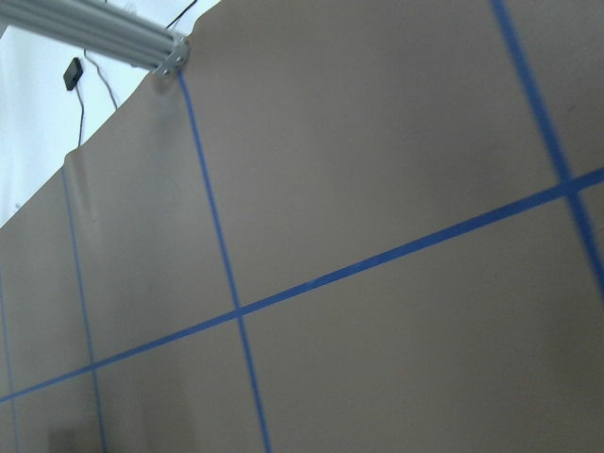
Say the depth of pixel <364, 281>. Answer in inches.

17.2 in

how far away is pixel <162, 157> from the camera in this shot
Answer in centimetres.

62.6 cm

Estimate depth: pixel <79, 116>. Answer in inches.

37.9 in

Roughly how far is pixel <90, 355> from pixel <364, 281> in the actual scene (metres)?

0.473 m

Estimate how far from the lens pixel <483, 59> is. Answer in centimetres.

39.7 cm

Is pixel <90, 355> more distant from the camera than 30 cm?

yes

